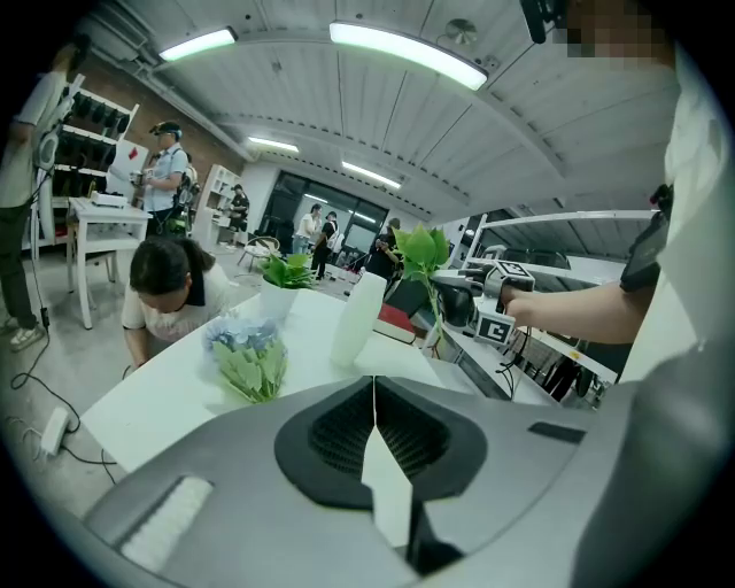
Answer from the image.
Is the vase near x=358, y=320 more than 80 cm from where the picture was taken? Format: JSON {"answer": false}
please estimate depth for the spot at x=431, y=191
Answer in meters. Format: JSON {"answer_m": 3.344}
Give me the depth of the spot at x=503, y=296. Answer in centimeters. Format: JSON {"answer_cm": 24.7}
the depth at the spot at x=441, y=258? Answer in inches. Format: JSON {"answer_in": 14.2}
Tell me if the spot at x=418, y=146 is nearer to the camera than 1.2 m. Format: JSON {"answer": false}
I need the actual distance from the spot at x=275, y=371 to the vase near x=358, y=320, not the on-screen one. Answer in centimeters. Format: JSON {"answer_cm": 17.3}
